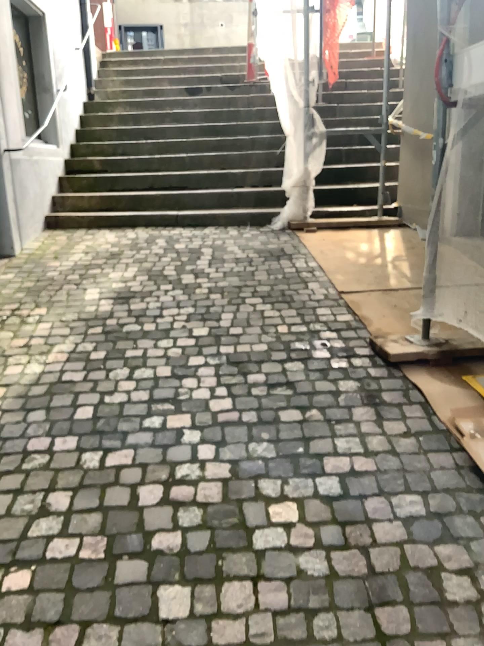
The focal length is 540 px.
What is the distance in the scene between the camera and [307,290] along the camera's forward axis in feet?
11.3

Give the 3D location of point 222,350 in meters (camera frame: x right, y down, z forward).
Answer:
(-0.10, 0.17, 2.73)

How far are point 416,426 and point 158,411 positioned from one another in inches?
40.7

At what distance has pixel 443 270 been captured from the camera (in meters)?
2.37

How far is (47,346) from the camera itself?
285 centimetres

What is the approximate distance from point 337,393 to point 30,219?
3.31 m

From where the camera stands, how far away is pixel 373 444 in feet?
6.62

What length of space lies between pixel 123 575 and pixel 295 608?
1.59ft

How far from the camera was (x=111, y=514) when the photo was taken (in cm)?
174

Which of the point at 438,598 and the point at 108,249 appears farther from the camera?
the point at 108,249

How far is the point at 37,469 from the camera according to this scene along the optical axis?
195 cm

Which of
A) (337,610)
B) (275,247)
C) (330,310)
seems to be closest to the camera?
(337,610)

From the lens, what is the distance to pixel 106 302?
335 cm

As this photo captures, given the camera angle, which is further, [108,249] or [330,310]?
[108,249]

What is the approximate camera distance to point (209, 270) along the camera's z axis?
12.6 ft

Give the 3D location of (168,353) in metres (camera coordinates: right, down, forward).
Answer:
(-0.36, 0.19, 2.72)

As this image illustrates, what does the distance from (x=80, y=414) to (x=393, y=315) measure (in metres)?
1.75

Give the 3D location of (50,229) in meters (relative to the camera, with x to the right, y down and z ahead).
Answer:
(-1.74, -0.79, 4.98)

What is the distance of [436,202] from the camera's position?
235 centimetres

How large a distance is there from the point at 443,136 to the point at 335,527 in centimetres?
163

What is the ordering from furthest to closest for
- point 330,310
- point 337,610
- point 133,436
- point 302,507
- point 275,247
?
point 275,247 > point 330,310 > point 133,436 > point 302,507 > point 337,610

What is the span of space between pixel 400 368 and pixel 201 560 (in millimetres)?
1367

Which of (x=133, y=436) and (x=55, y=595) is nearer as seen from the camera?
(x=55, y=595)
